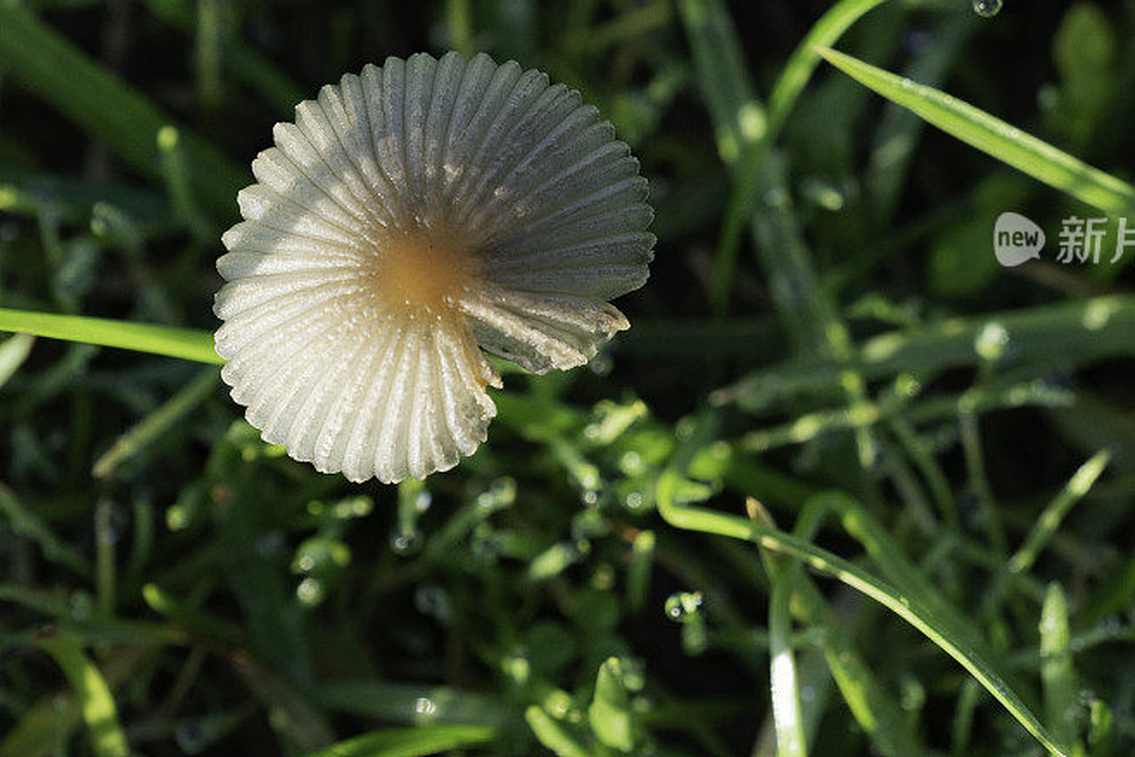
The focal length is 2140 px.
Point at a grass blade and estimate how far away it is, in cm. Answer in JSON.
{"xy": [797, 83], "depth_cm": 11.3}
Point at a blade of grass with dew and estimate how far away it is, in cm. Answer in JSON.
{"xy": [1018, 344], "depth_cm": 11.9}
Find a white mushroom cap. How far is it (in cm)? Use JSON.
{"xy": [424, 258], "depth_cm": 8.8}
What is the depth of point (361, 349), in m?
0.088
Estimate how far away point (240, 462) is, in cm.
11.4
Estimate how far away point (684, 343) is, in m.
0.124
